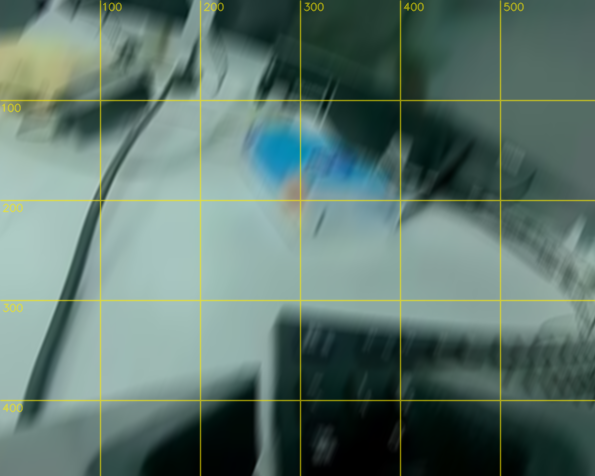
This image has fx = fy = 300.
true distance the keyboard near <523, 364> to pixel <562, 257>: 460 mm.
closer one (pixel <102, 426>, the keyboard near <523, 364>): Pixel <102, 426>.
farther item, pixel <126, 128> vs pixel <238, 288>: Pixel <126, 128>.
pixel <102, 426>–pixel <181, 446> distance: 21 mm.
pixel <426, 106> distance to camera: 263 mm.
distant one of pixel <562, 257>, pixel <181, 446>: Pixel <562, 257>.
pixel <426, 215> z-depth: 347 mm.
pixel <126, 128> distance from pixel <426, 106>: 296 mm.
